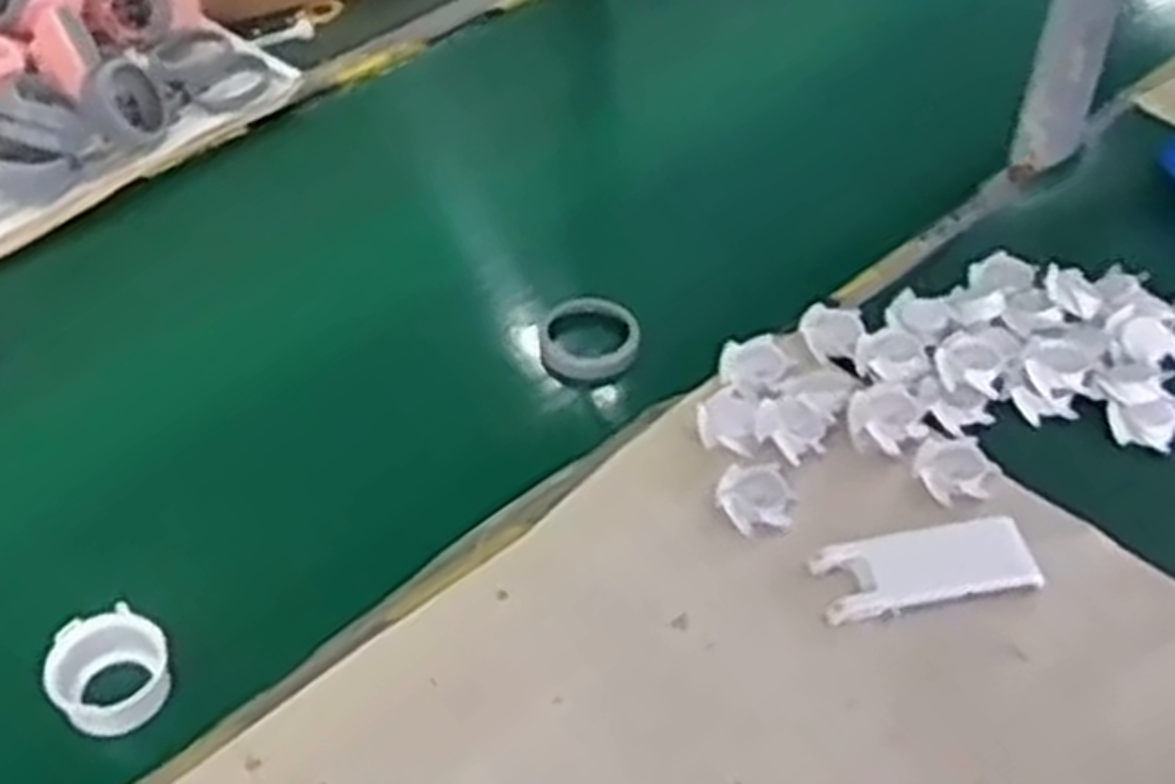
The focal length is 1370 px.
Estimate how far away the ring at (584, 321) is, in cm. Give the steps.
Edge pixels: (538, 341), (641, 341)
Physical span ≈ 6.1 cm
Span in pixels = 641 - 538 = 103 px
Depth = focal length * physical span / span in pixels = 1370 * 6.1 / 103 = 81.1 cm
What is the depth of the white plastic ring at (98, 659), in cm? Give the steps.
Edge pixels: (119, 601), (119, 737)
Physical span ≈ 6.3 cm
Span in pixels = 737 - 601 = 136 px
Depth = focal length * physical span / span in pixels = 1370 * 6.3 / 136 = 63.5 cm
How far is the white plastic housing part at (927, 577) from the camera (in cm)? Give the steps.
Edge pixels: (810, 572), (1021, 533)
Physical span ≈ 10.4 cm
Span in pixels = sqrt((1021 - 810)^2 + (572 - 533)^2) = 215 px
Depth = focal length * physical span / span in pixels = 1370 * 10.4 / 215 = 66.3 cm
